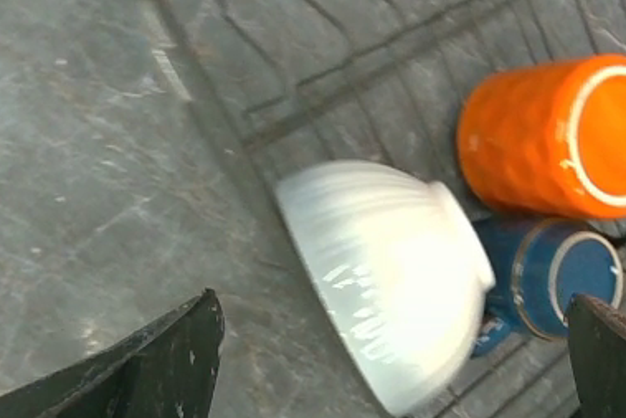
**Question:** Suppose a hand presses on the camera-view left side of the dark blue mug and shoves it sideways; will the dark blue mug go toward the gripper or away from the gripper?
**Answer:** away from the gripper

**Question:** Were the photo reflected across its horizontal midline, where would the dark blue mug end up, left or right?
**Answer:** right

